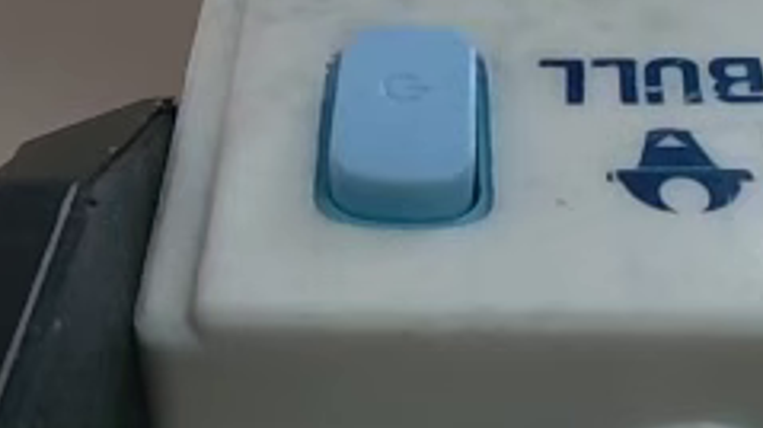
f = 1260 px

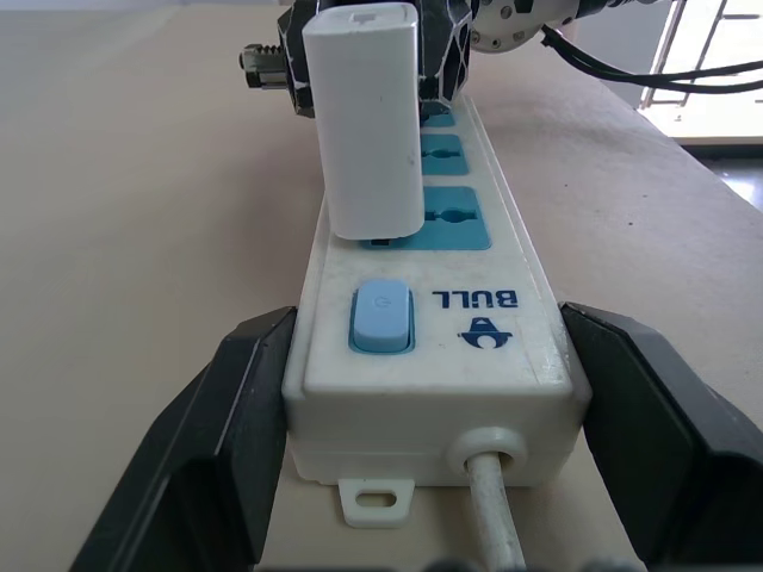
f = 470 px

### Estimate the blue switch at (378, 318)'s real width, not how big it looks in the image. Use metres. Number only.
0.012

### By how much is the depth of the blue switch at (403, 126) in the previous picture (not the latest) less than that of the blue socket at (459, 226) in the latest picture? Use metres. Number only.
0.031

